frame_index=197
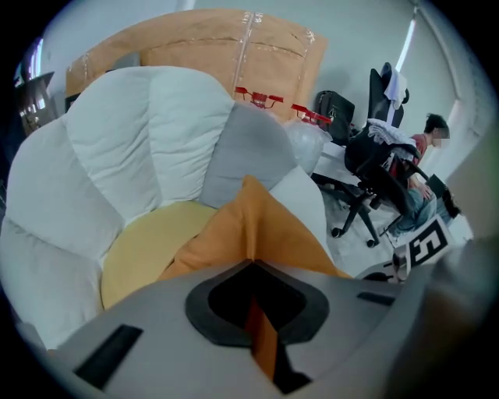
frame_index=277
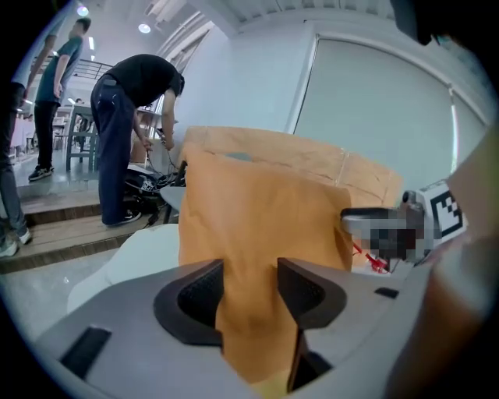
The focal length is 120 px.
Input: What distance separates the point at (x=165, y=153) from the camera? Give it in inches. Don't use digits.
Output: Fifty inches
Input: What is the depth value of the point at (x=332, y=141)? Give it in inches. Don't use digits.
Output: Thirty inches
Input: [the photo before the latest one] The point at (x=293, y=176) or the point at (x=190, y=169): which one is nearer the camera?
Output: The point at (x=190, y=169)
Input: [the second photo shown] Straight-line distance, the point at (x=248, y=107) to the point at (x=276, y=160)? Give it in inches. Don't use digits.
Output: Twenty-three inches
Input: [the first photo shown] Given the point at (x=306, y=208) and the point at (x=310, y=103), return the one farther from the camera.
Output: The point at (x=310, y=103)
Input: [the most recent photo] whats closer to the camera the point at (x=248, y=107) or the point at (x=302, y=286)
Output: The point at (x=302, y=286)
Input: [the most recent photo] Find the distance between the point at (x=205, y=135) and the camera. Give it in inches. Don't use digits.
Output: Forty-two inches
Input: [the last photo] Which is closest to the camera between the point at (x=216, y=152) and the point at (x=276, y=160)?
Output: The point at (x=276, y=160)
